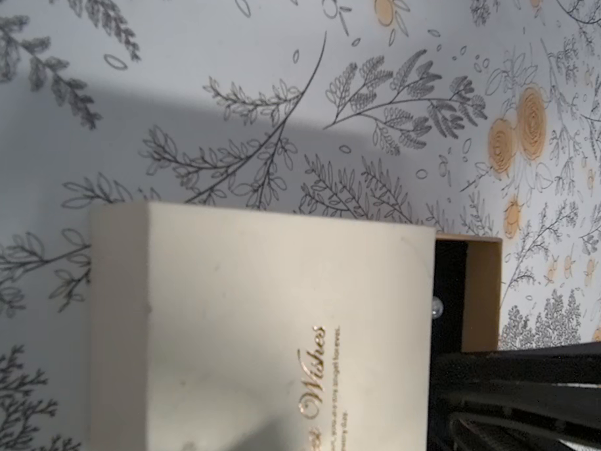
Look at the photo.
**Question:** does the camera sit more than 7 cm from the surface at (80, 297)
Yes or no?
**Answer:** yes

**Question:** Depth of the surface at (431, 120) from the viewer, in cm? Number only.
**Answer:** 19.9

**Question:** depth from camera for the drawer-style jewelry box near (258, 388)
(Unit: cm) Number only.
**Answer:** 9.3

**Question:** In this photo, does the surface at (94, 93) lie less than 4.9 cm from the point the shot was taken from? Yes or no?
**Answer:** no

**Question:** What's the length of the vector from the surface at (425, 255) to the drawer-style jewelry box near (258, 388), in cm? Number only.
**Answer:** 6.7

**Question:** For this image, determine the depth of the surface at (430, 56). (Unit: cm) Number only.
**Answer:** 19.8

